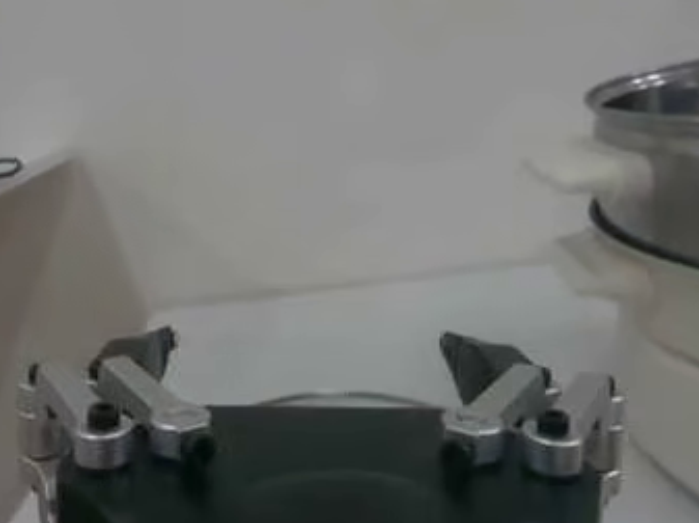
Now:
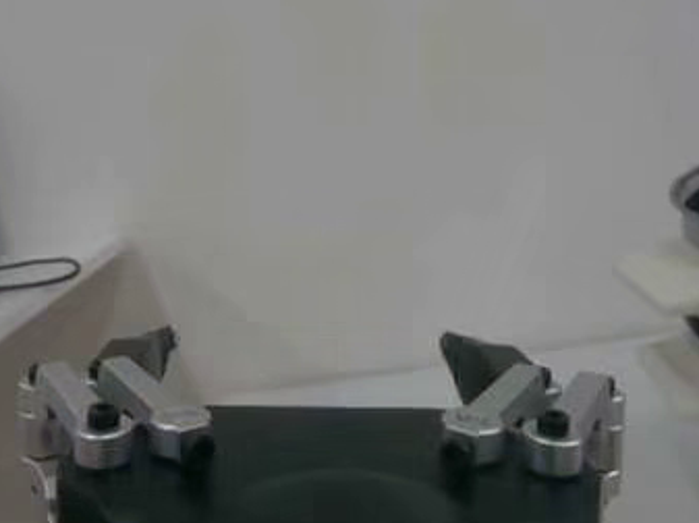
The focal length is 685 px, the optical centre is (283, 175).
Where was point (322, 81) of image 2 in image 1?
[273, 0]
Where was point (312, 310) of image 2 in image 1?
[253, 226]
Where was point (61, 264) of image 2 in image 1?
[3, 164]
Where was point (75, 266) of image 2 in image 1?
[18, 165]
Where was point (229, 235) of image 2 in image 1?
[175, 150]
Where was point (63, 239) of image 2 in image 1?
[7, 147]
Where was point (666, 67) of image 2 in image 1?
[604, 2]
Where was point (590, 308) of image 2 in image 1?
[518, 232]
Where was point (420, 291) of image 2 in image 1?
[358, 211]
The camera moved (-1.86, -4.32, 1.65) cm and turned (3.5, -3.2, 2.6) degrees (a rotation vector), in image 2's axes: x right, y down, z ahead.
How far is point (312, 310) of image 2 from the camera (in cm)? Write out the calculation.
Same point in image 1: (253, 226)
Lens distortion: small
With the camera's turn undone = (253, 226) rotated by (-3.5, 3.2, -2.6) degrees = (295, 269)
Disparity in y = 269 - 310 = -41 px
Pixels from centre = 269 - 175 = 94 px
Depth = (focal length * move down - pixels from centre * move ahead) / disparity = (685 * (-4.32) - 94 * 1.65) / (-41) = (-2959.2 - 155.1) / (-41) = -3114.3 / (-41) = 76.0 cm
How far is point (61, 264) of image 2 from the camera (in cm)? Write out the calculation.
Same point in image 1: (3, 164)
Lens distortion: small
With the camera's turn undone = (3, 164) rotated by (-3.5, 3.2, -2.6) degrees = (47, 217)
Disparity in y = 217 - 264 = -47 px
Pixels from centre = 217 - 175 = 42 px
Depth = (focal length * move down - pixels from centre * move ahead) / disparity = (685 * (-4.32) - 42 * 1.65) / (-47) = (-2959.2 - 69.3) / (-47) = -3028.5 / (-47) = 64.4 cm
